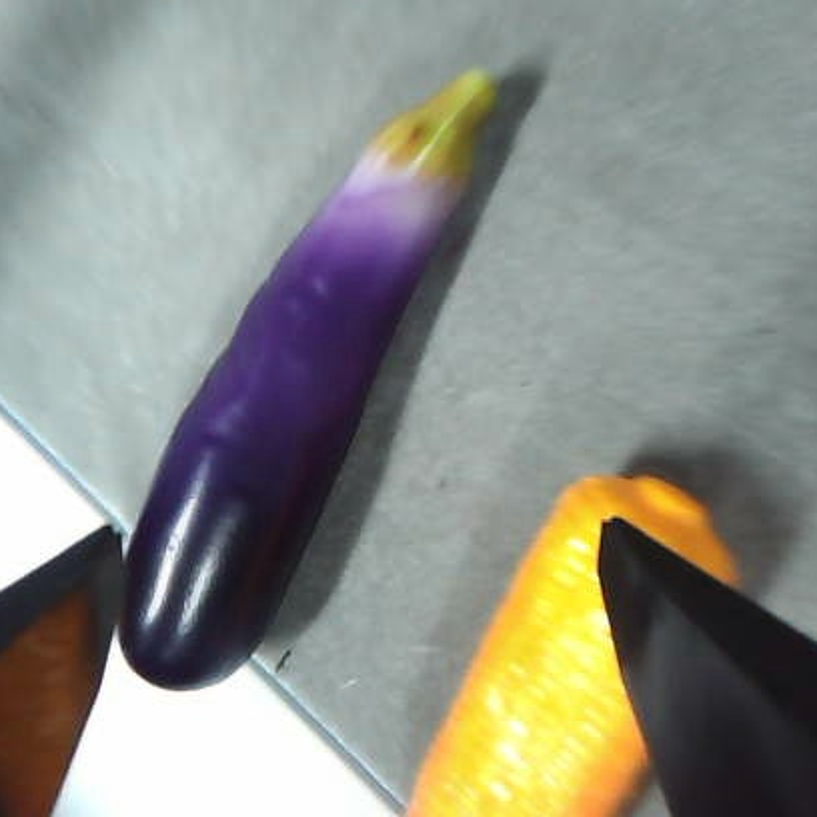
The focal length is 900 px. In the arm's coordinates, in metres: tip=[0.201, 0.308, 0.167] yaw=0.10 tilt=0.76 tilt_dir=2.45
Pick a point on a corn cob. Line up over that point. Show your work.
Corn cob: at (545, 677)
Spot straight below the gripper: (650, 513)
Gap right in the image ≈ -0.009 m
Gap up in the image ≈ -0.033 m
Image right, in the arm's axes = (cos(yaw), sin(yaw)) = (cos(0.10), sin(0.10)) = (0.995, 0.100)
Image up, in the arm's axes = (-sin(yaw), cos(yaw)) = (-0.100, 0.995)
Move = gap right · image right + gap up · image up = -0.009 · (0.995, 0.100) + (-0.033) · (-0.100, 0.995) = (-0.006, -0.034) m
Goal = tip + move = (0.201, 0.308) + (-0.006, -0.034) = (0.195, 0.274) m
Length of the move = √((-0.006)² + (-0.034)²) = 0.035 m
Lined up to begin with (within 0.02 m)? 0.035 ≥ 0.02, so no
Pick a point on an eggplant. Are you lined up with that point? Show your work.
Eggplant: at (287, 399)
Spot straight below the gripper: (650, 513)
Gap right in the image ≈ -0.087 m
Gap up in the image ≈ 0.029 m
Image right, in the arm's axes = (cos(yaw), sin(yaw)) = (cos(0.10), sin(0.10)) = (0.995, 0.100)
Image up, in the arm's axes = (-sin(yaw), cos(yaw)) = (-0.100, 0.995)
Move = gap right · image right + gap up · image up = -0.087 · (0.995, 0.100) + 0.029 · (-0.100, 0.995) = (-0.089, 0.020) m
Goal = tip + move = (0.201, 0.308) + (-0.089, 0.020) = (0.112, 0.328) m
Length of the move = √((-0.089)² + 0.020²) = 0.091 m
Lined up (within 0.02 m)? 0.091 ≥ 0.02, so no
